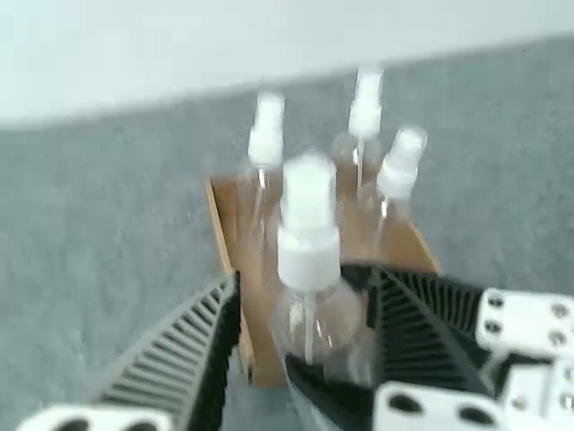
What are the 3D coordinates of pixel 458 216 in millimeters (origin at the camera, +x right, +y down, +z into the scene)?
(178, -1, 418)

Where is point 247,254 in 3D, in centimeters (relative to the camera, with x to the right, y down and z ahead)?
(-3.5, 3.4, 36.8)

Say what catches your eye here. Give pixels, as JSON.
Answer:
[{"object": "box", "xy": [222, 225]}]

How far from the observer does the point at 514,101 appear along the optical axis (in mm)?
560

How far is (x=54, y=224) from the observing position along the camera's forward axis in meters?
0.385

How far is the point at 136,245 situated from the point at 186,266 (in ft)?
0.173

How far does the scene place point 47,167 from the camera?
433 mm

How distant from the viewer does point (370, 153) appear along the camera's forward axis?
0.328 m

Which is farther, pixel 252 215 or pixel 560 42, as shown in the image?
pixel 560 42

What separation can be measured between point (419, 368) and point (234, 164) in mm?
384

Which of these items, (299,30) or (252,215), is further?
(299,30)

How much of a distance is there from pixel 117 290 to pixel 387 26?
0.485 m

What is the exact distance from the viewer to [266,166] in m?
0.290

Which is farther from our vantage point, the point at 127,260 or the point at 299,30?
the point at 299,30

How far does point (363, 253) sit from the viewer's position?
37.6 centimetres

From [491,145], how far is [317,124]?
0.698ft

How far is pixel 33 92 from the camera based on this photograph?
1.487 feet

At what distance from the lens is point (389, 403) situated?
0.076 meters
